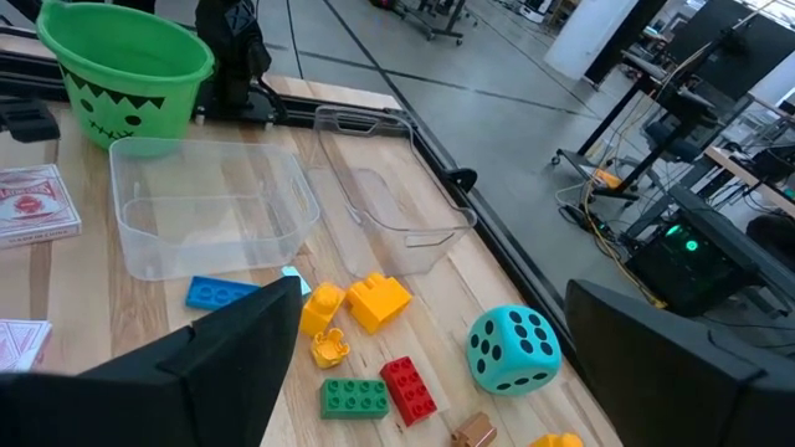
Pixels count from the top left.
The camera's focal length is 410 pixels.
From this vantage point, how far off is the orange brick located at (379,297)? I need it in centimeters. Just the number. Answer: 48.3
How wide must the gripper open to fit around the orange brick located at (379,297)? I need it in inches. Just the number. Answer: 2.7
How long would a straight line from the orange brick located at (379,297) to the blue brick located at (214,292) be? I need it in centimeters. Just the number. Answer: 18.2
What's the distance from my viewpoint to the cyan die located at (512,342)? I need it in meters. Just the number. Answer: 0.453
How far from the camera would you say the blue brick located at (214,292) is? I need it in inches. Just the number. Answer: 16.5
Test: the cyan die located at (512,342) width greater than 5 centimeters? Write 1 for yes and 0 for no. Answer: 1
